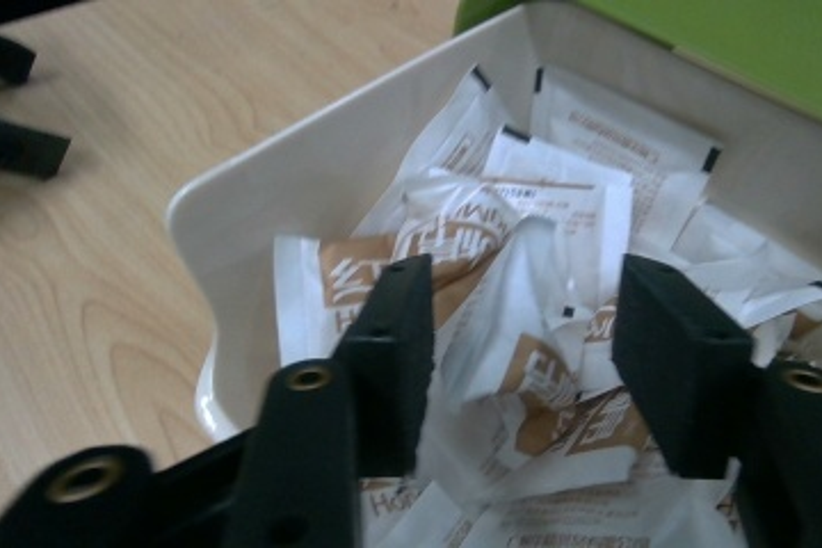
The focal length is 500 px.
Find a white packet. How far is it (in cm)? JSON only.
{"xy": [585, 119], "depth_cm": 17.5}
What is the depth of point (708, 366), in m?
0.068
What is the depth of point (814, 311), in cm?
15.3
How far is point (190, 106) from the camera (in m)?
0.295
